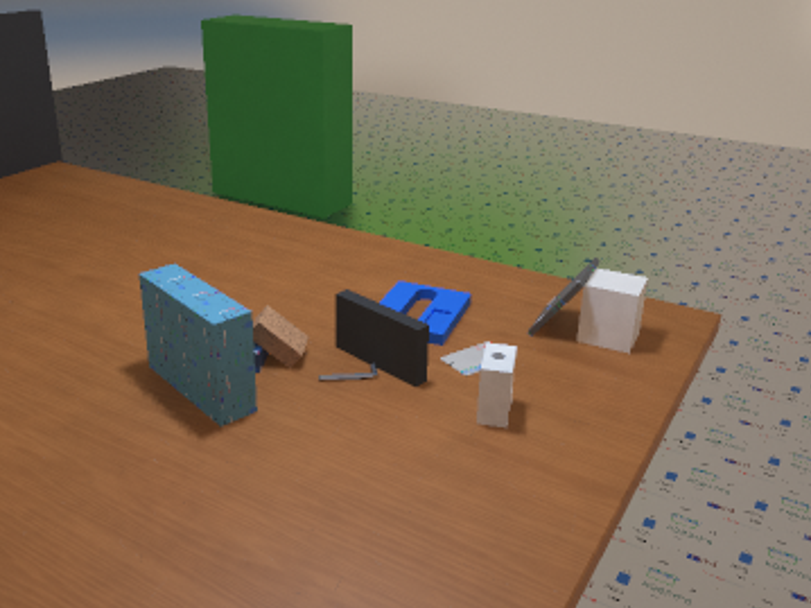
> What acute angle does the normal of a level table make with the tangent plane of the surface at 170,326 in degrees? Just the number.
0
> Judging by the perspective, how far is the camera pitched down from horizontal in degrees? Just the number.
26
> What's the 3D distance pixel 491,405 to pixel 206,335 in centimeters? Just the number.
32.9
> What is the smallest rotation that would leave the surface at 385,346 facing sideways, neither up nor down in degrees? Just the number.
0
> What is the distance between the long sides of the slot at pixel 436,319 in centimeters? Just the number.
2.6
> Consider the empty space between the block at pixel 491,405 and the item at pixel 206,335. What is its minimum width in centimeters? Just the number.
25.5
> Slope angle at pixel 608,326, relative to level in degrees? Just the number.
90
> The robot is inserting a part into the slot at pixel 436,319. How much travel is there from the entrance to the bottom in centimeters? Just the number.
0.5
